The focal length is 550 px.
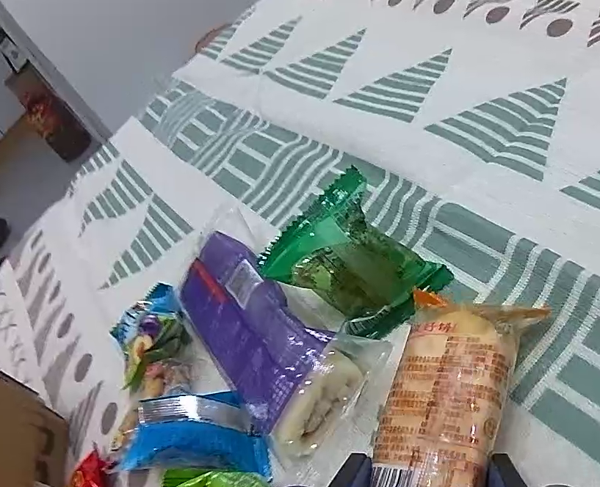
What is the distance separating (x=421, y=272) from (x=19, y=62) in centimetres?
161.7

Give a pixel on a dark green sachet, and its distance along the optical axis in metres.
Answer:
[352,264], 0.197 metres

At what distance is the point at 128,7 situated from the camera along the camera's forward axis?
124.7cm

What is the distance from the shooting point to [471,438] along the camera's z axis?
0.121 meters

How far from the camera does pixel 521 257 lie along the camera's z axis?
192mm

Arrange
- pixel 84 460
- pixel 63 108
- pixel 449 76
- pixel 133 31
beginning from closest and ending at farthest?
pixel 84 460
pixel 449 76
pixel 133 31
pixel 63 108

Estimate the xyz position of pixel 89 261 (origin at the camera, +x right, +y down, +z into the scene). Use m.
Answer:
(-0.149, 0.008, 0.367)

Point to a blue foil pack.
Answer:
(193, 441)

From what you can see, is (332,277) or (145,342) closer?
(332,277)

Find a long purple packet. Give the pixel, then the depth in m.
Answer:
[252, 328], 0.210 m

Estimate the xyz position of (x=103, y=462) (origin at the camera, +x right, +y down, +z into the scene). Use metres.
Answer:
(-0.099, 0.098, 0.236)

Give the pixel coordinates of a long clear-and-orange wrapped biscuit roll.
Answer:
(448, 407)

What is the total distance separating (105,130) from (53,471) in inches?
50.44

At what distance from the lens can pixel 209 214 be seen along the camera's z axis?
0.324m

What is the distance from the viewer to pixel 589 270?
0.567ft

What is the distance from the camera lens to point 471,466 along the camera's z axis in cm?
11.7

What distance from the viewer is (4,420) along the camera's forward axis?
0.786ft

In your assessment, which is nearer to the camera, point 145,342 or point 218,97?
point 145,342

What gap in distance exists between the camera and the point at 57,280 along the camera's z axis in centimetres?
37.4

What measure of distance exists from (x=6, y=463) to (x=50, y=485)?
3.0 centimetres

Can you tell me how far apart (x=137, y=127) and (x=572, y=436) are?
420 millimetres
